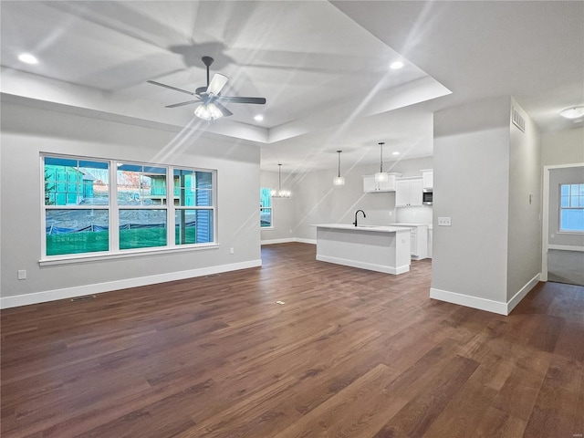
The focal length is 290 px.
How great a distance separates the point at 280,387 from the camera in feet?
6.96

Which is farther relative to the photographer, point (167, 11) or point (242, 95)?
point (242, 95)

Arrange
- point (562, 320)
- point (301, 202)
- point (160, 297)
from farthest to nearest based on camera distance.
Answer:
point (301, 202)
point (160, 297)
point (562, 320)

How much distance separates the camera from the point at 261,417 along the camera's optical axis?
181 cm

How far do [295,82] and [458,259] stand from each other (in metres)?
3.20

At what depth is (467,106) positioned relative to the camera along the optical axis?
3.77 metres

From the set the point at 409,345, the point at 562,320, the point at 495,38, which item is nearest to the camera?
the point at 495,38

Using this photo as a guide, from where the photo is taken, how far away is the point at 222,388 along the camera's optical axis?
2111mm

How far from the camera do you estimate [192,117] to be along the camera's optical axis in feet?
16.2

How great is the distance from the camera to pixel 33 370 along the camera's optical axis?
2326 mm

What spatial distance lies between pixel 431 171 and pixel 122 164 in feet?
22.2

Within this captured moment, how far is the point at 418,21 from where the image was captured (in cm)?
207

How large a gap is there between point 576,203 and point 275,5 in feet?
35.8

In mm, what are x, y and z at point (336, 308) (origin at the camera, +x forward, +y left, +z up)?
(3738, -573, -1163)

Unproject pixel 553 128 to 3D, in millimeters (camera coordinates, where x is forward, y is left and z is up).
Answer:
(4762, -4309, 1497)

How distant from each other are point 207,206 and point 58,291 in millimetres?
2683

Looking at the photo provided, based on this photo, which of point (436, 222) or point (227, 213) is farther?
point (227, 213)

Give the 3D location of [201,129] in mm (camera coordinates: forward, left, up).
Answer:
(5094, 1601, 1585)

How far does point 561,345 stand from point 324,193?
836cm

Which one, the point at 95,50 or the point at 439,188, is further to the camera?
the point at 439,188

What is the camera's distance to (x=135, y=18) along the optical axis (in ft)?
8.34

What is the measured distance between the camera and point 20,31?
273 cm

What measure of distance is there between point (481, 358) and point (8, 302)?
5486mm
